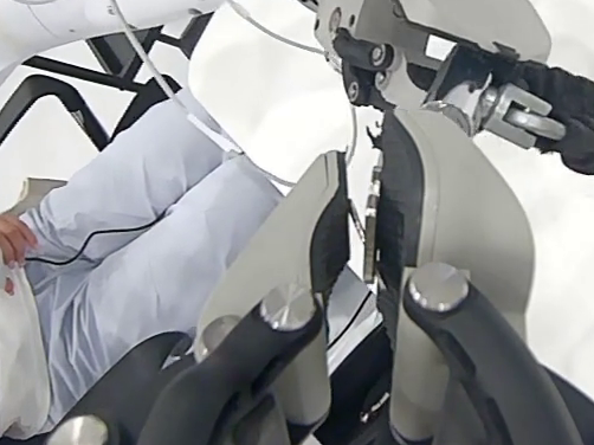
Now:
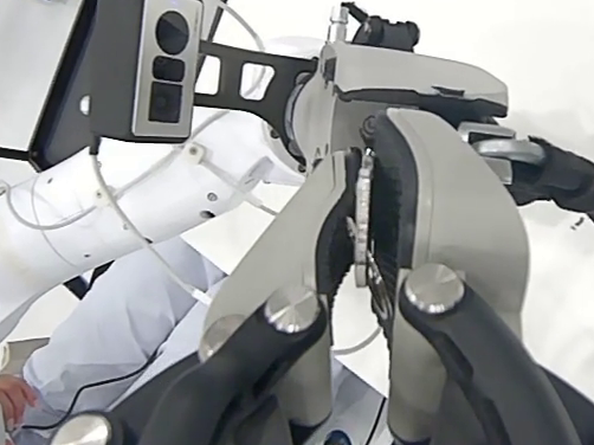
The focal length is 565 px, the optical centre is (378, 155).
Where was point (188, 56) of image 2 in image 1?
moved
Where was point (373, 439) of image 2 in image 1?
[351, 328]
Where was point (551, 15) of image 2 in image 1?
out of view
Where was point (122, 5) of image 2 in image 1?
moved
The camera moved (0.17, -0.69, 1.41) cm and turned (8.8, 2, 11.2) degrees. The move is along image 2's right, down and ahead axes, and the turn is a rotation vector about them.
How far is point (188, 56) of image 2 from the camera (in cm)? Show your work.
In image 1: it moved, so can't triangulate
Depth ≈ 27.8 cm
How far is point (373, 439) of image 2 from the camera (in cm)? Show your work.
In image 1: (351, 328)
Lens distortion: small
Without the rotation = (351, 328) rotated by (-8.8, -2, -11.2) degrees = (374, 432)
Shift in y = 432 - 439 = -7 px, too small to triangulate
Depth ≈ 75.3 cm
